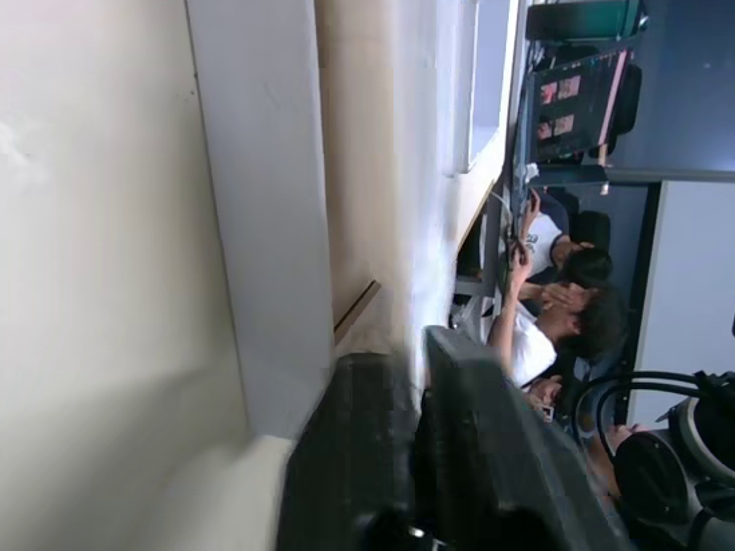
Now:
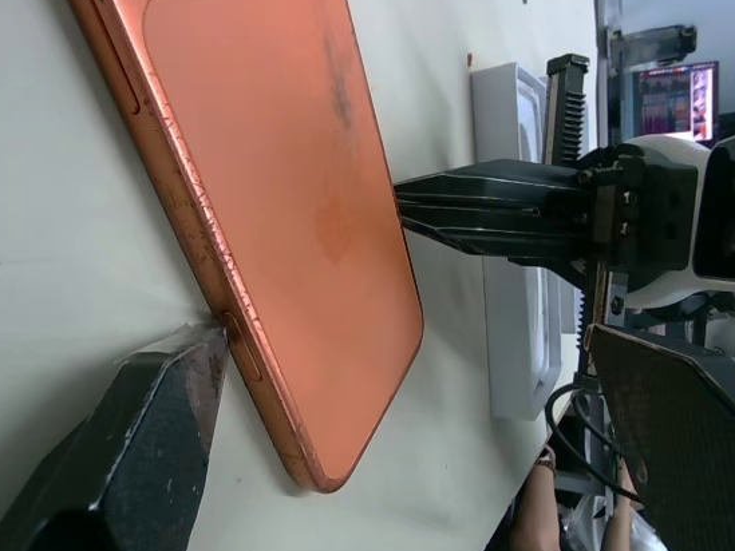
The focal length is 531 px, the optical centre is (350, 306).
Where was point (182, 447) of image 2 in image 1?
on the gripper
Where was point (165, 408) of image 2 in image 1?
on the gripper
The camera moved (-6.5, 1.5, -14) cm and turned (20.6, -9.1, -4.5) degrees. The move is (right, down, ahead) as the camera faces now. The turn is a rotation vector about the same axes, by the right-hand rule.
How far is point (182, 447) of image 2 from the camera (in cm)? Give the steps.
Match in image 1: it moves with the camera, so can't triangulate
Depth by eye: about 7.4 cm
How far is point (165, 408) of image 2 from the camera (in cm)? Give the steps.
Match in image 1: it moves with the camera, so can't triangulate
Depth by eye: about 6.9 cm
